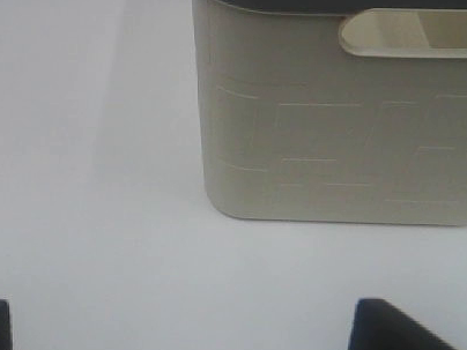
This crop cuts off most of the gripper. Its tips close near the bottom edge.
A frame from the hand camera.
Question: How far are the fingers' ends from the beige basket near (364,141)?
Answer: 265 mm, roughly.

